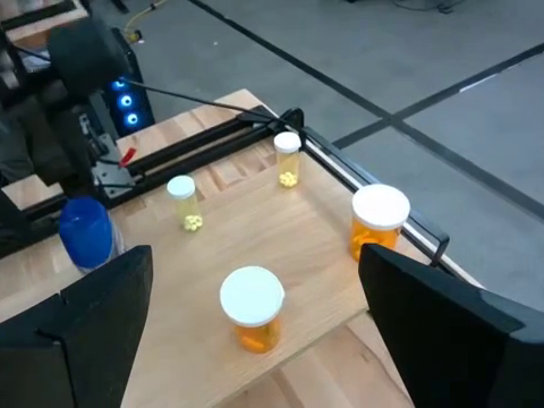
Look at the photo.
Prompt: If the small orange bottle at x=382, y=205 were nudged away from the picture's centre line, which way would it travel, left or right?
Response: Right

Prompt: If the white cap at x=251, y=289 and the small orange bottle at x=382, y=205 were packed in a box in reverse order from how the photo shows them, which side would the small orange bottle at x=382, y=205 be on, right or left?
Response: Left

